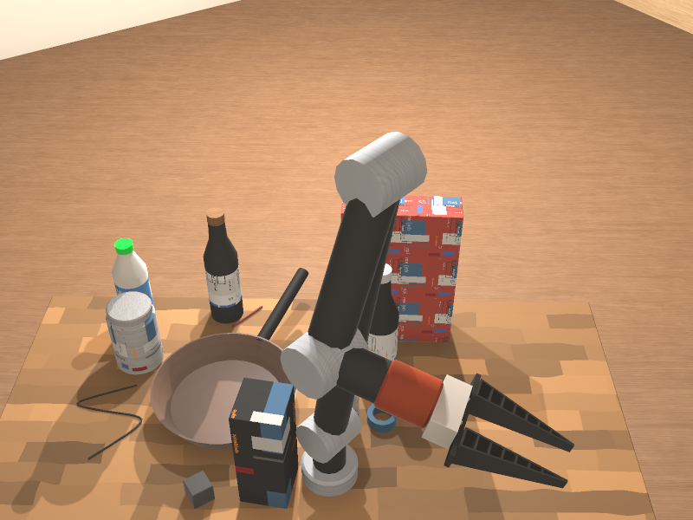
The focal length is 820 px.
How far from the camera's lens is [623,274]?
2.629 metres

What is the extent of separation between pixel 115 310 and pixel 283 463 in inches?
16.17

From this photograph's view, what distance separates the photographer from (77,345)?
1.473 metres

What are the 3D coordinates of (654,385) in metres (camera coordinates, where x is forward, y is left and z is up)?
(2.269, -0.848, -0.345)

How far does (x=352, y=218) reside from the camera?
2.758 ft

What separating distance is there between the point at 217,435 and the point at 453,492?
38.0cm

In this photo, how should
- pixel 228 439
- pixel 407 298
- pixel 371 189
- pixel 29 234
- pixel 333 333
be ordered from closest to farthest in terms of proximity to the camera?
pixel 371 189 < pixel 333 333 < pixel 228 439 < pixel 407 298 < pixel 29 234

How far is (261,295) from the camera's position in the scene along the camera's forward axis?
254.9 cm

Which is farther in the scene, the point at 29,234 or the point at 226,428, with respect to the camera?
the point at 29,234

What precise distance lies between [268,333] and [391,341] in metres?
0.227

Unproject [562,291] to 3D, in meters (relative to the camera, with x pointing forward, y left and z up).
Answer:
(2.565, -0.673, -0.098)

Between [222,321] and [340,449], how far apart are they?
428mm

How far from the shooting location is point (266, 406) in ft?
3.669

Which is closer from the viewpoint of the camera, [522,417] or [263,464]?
[522,417]

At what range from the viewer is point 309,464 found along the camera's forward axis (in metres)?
1.235

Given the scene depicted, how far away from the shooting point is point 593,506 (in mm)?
1220

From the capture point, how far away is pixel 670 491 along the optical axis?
6.577ft
